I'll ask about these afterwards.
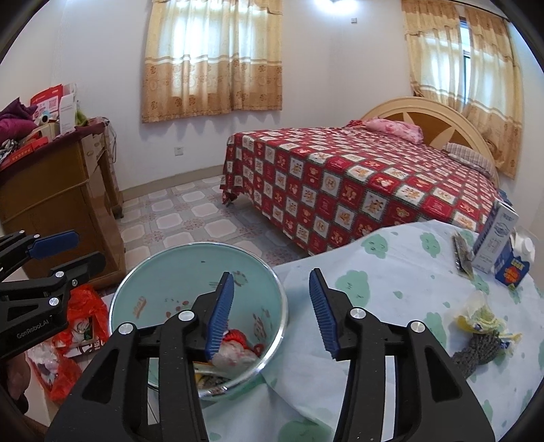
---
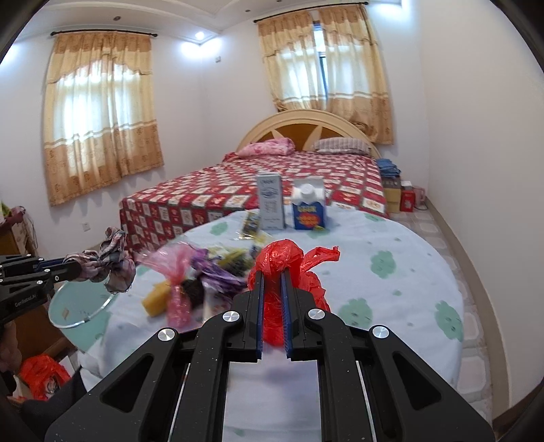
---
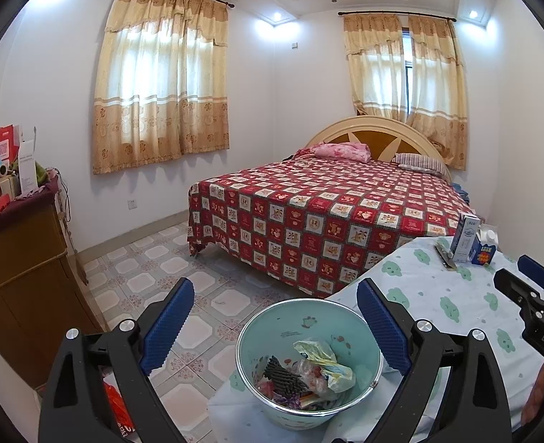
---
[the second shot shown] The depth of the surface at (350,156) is 1819 millimeters.
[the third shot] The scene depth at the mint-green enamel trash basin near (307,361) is 349 millimeters.
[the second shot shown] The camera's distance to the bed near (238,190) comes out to 867 millimeters.
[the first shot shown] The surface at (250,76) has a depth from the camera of 1812 millimeters.
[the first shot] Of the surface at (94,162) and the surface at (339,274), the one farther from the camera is the surface at (94,162).
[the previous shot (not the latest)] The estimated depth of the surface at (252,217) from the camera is 533 millimeters.
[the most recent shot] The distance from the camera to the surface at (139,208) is 1795 millimeters.
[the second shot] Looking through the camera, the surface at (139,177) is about 2168 millimeters away.
